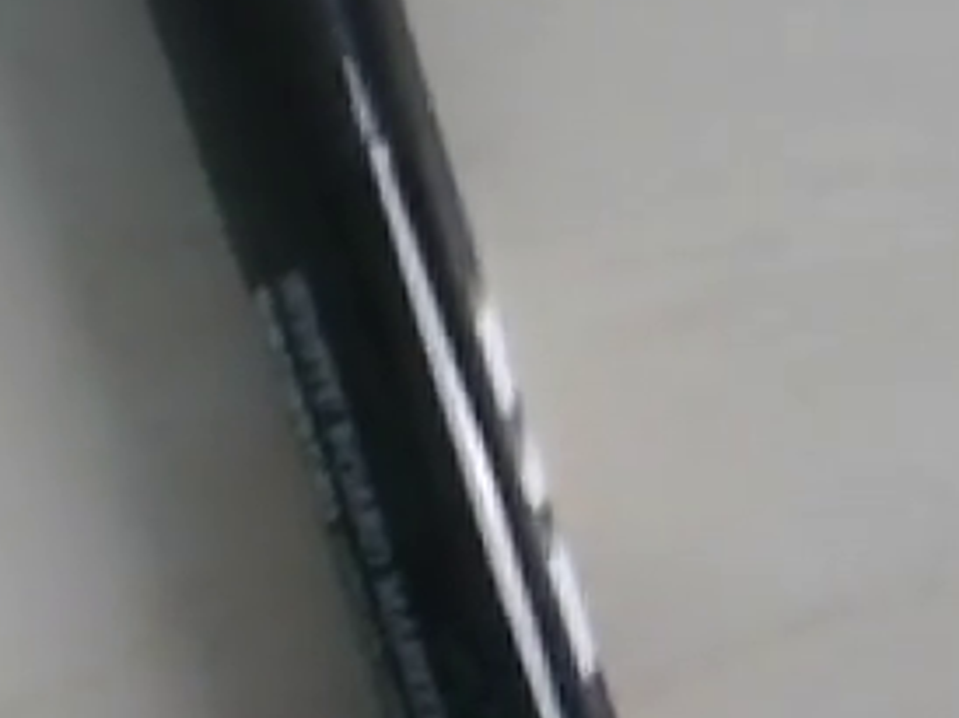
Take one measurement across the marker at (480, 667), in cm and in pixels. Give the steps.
Physical span ≈ 1.4 cm
Endpoints: (384, 700), (590, 632)
Apparent span = √((590 - 384)² + (700 - 632)²) = 217 px
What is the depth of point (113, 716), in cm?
12.0
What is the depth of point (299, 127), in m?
0.10
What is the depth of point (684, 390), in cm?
11.3
